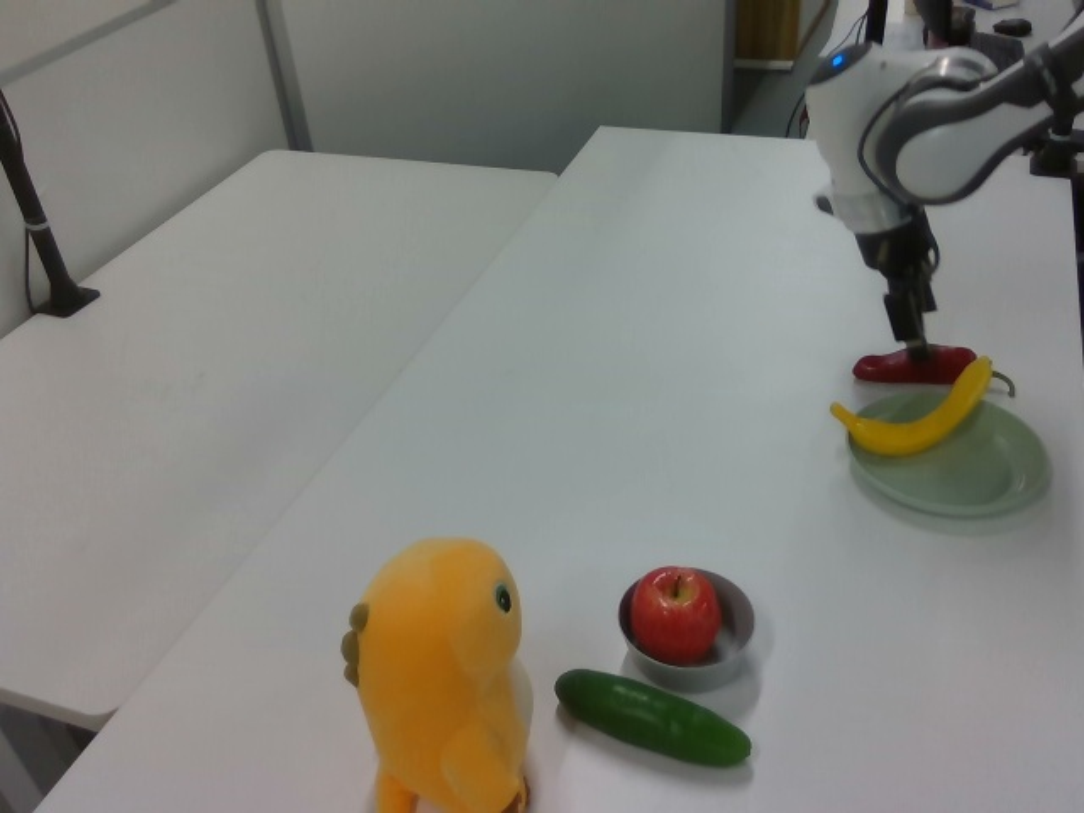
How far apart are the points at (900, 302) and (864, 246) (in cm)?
7.2
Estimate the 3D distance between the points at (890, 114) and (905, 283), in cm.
19.0
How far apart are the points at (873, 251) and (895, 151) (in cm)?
18.8
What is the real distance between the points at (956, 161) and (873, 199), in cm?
14.7
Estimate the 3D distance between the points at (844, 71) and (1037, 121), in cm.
19.1
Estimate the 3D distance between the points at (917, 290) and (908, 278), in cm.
2.5
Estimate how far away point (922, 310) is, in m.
1.126
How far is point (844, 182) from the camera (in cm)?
106.6
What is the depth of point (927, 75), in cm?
97.2
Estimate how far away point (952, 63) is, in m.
0.973
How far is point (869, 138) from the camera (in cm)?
102.0
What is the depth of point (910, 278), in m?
1.114
